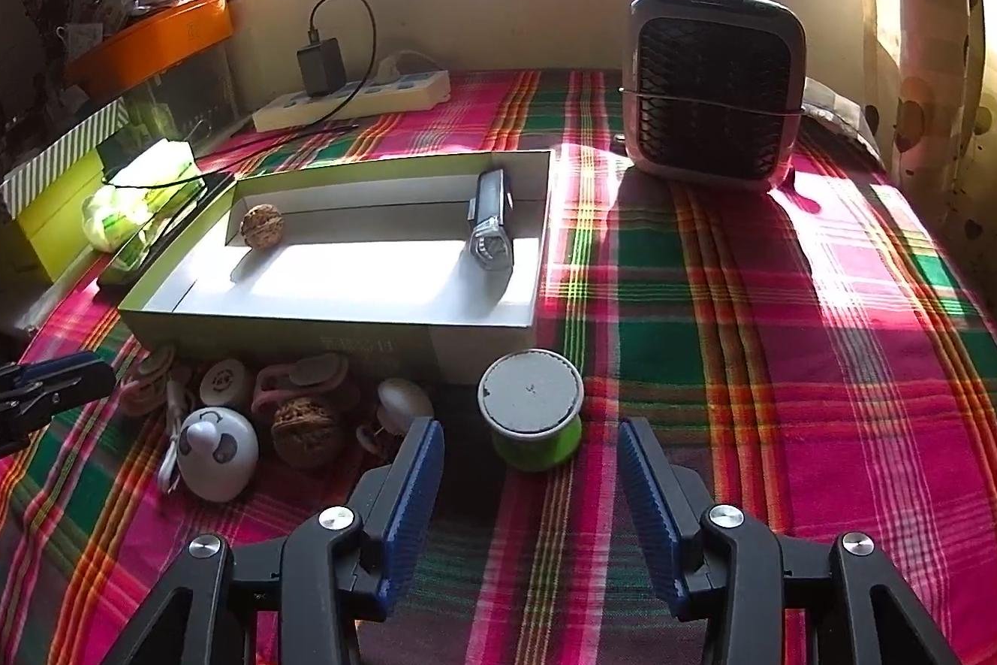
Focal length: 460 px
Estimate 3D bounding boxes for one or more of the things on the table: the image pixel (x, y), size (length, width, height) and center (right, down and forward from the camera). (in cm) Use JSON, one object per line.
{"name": "green and white jar", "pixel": [531, 401], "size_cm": [3.3, 3.0, 3.2], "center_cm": [1.2, 3.0, 15.8]}
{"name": "white round toy", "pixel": [217, 451], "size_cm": [4.1, 3.3, 2.5], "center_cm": [-11.8, 5.2, 16.2]}

